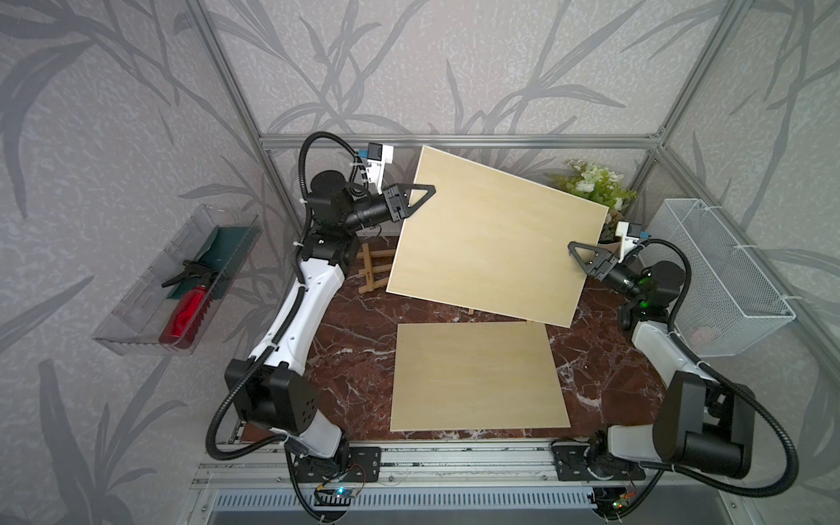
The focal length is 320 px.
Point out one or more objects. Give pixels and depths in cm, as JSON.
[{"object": "aluminium base rail", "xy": [221, 483], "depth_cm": 73.7}, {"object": "red spray bottle", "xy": [181, 326], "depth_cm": 57.0}, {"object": "green sheet in tray", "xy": [229, 252], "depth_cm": 68.7}]
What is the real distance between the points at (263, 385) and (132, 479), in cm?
40.0
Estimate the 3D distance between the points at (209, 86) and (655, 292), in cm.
109.5
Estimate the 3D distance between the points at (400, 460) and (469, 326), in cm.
40.0
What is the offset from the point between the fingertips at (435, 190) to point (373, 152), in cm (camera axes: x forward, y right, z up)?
-5.0, -11.0, 5.8
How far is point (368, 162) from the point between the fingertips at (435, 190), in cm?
13.5
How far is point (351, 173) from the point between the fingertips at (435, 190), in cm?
16.1
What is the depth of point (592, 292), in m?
1.059
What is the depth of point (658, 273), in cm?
61.2
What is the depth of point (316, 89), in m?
0.865
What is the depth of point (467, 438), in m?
0.794
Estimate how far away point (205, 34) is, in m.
0.737
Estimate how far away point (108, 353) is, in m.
0.552
